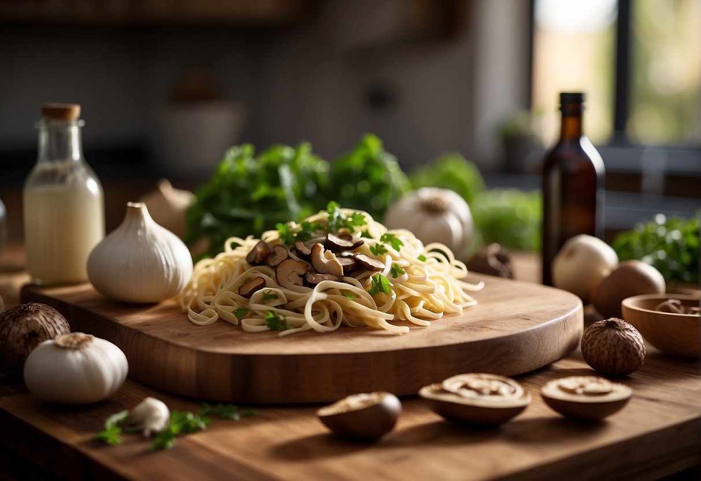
### Distance of the brown mushroom cap at [585, 397] from the lens?
a. 0.493 m
b. 0.727 m
b. 0.727 m

### Tell which is farther away: the dark brown bottle at [570, 185] or the parsley sprig on table at [173, 425].
a. the dark brown bottle
b. the parsley sprig on table
a. the dark brown bottle

### What's the distance from my viewpoint to the surface at [599, 404]?
a. 0.720 m
b. 6.388 m
c. 3.085 m
d. 1.490 m
a. 0.720 m

### If you stretched a string from the sliced shiitake mushroom at [477, 398] straight to the parsley sprig on table at [173, 425], how long would it be?
a. 0.345 m
b. 0.182 m
b. 0.182 m

### At what distance from the camera does the sliced shiitake mushroom at [477, 398] appear?
a. 1.148 m
b. 0.721 m
c. 0.453 m
b. 0.721 m

